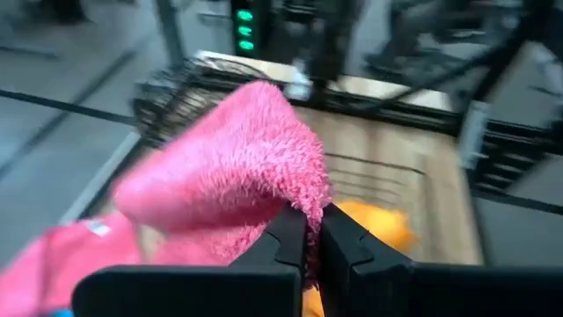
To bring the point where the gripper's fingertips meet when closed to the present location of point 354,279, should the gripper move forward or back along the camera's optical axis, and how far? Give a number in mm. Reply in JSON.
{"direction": "back", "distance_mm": 52}

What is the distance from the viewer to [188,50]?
262.9 cm

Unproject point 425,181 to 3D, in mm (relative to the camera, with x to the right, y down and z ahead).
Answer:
(321, 47, 641)

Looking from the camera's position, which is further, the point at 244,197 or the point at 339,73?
the point at 339,73

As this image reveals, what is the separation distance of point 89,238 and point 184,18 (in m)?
3.12

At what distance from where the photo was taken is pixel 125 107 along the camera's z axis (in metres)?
2.09

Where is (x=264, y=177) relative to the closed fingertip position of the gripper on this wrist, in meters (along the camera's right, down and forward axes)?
(-0.018, -0.013, 0.001)

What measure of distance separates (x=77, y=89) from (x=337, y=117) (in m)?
2.30

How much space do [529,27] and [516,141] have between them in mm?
301

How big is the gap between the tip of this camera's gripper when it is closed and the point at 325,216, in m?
0.02

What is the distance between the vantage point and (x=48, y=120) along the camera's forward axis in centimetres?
194.8

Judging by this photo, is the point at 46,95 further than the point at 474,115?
Yes

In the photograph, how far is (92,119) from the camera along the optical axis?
77.98 inches

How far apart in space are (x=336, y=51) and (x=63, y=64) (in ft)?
8.93

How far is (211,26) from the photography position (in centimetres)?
293.1

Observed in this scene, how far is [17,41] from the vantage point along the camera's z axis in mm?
2441

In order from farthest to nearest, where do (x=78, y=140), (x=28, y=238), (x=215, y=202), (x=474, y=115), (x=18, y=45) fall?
(x=18, y=45)
(x=78, y=140)
(x=28, y=238)
(x=474, y=115)
(x=215, y=202)

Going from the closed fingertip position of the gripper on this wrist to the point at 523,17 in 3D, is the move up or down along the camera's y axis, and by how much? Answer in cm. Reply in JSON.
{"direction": "up", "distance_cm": 27.7}

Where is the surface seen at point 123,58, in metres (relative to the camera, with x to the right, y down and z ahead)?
(-1.432, -0.917, 2.527)

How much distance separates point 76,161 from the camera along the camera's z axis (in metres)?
1.73

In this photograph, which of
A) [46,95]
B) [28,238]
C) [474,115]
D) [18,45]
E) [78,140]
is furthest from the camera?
[18,45]

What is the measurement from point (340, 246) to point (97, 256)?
0.54m

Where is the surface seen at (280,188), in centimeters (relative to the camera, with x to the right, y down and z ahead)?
(-0.1, 1.0, 10.4)

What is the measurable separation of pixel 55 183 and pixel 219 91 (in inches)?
56.61

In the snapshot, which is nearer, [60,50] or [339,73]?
[339,73]

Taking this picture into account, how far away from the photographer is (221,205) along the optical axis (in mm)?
128

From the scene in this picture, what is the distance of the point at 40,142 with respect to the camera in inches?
71.41
